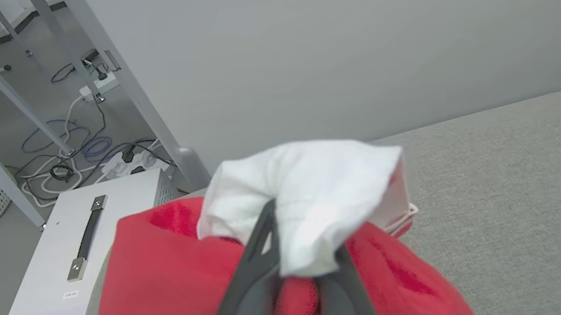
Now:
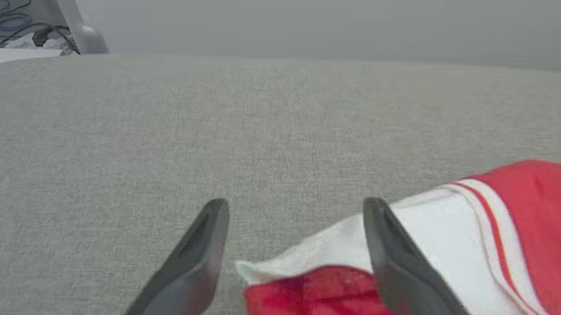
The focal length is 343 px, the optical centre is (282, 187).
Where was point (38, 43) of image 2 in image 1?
[127, 160]
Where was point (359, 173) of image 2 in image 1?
[481, 244]
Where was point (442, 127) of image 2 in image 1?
[532, 181]
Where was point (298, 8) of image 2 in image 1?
[352, 85]
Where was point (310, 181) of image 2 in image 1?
[446, 261]
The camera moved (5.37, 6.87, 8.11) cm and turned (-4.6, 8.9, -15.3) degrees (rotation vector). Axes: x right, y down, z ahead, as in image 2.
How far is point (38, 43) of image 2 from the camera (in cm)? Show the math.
In image 1: (127, 160)
Lens distortion: too large to triangulate
Depth ≈ 87.2 cm
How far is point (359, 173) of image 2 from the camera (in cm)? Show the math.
In image 1: (481, 244)
Lens distortion: small
Without the rotation = (481, 244) rotated by (4.6, -8.9, 15.3) degrees = (397, 253)
Parallax in y = 253 - 173 = 80 px
Pixels from centre = 253 - 187 = 66 px
Depth = (focal length * move down - pixels from centre * move ahead) / parallax = (343 * 6.87 - 66 * 8.11) / 80 = (2356.41 - 535.26) / 80 = 1821.15 / 80 = 22.8 cm
